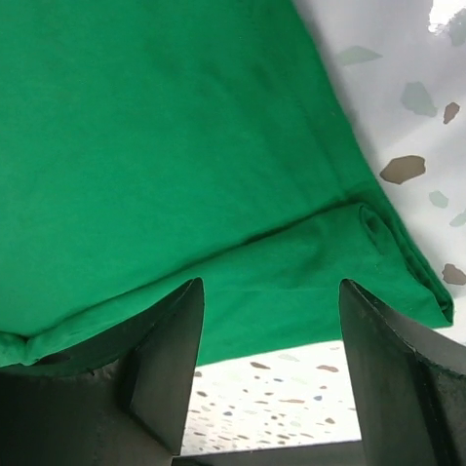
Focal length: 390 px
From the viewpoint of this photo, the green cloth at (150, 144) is 18cm away.
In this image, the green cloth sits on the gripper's left.
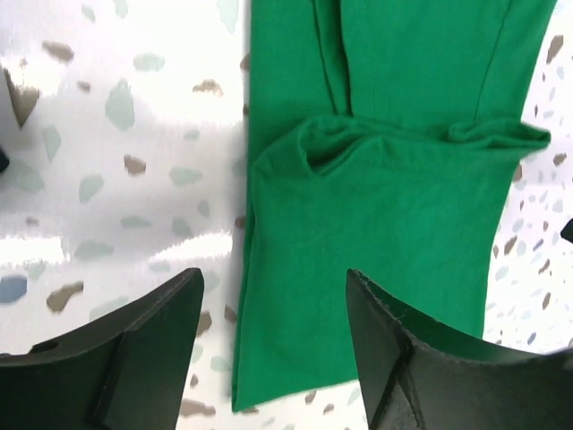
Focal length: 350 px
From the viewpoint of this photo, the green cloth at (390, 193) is 23cm away.
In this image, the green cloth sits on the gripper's right.
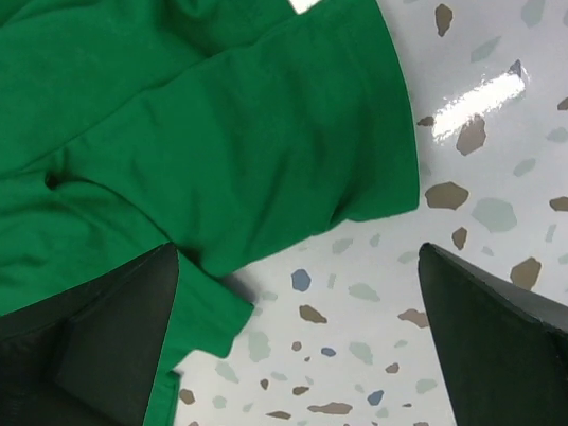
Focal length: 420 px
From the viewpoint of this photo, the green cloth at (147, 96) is 21cm away.
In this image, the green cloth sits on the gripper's left.
